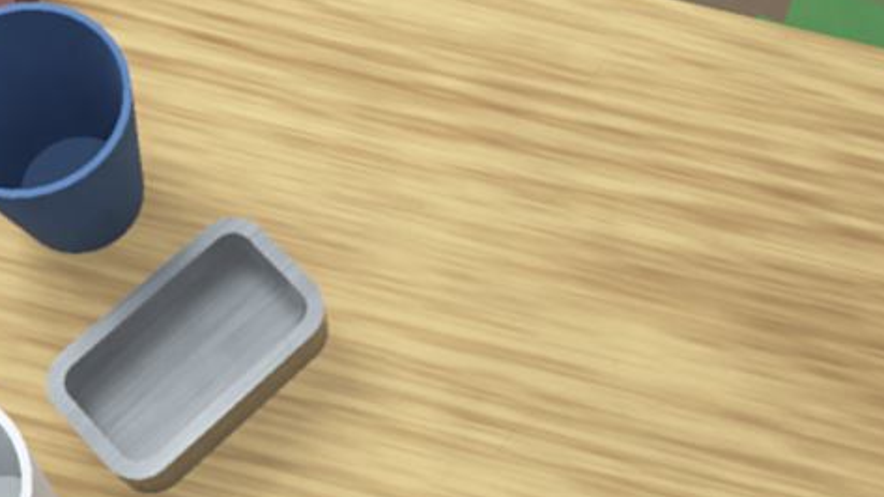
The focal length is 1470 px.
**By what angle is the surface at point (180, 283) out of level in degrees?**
88°

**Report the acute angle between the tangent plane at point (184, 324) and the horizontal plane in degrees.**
0°

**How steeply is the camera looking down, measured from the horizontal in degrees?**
71°

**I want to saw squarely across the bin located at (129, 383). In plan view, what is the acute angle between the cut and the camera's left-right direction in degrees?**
42°

